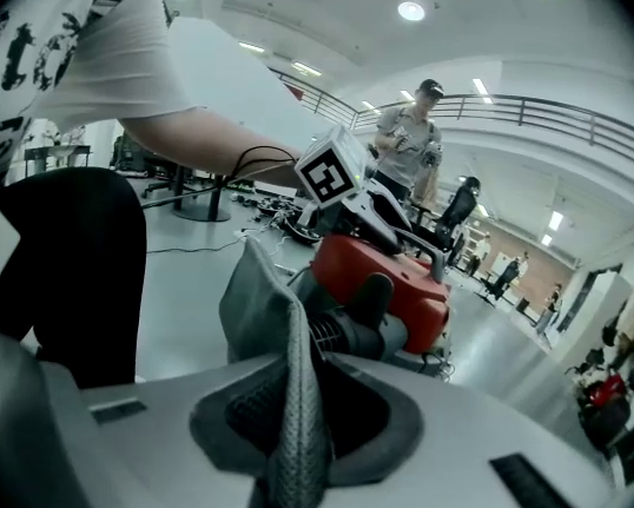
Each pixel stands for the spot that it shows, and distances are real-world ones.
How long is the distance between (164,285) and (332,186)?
75.4 centimetres

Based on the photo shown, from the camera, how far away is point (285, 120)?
3.621m

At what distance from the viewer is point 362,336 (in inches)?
5.68

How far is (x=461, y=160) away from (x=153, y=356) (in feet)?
17.868

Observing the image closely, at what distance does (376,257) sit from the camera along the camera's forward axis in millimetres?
203

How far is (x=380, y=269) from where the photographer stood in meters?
0.183

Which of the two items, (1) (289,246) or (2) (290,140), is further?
(2) (290,140)

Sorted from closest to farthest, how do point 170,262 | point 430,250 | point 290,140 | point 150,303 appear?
point 430,250, point 150,303, point 170,262, point 290,140

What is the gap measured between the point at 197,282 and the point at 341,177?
74.9 cm

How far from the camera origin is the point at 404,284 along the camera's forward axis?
0.170 m

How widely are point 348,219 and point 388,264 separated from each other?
0.093 m

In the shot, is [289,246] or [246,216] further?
[246,216]

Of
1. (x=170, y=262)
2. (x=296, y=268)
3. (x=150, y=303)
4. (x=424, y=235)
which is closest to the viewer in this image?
(x=150, y=303)

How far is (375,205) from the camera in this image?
309 millimetres

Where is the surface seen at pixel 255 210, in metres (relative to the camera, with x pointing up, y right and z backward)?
(0.593, -0.825, -2.279)

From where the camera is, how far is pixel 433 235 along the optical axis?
1735mm

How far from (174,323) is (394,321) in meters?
0.635

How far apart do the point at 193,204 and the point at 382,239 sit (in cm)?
205.6

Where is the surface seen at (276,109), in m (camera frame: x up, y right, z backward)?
(3.263, -0.872, -3.336)

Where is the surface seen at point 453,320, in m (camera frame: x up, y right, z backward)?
(-0.516, 1.106, -1.186)

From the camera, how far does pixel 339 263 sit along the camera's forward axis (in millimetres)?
216

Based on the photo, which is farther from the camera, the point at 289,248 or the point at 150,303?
the point at 289,248

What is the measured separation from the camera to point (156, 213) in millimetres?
1153
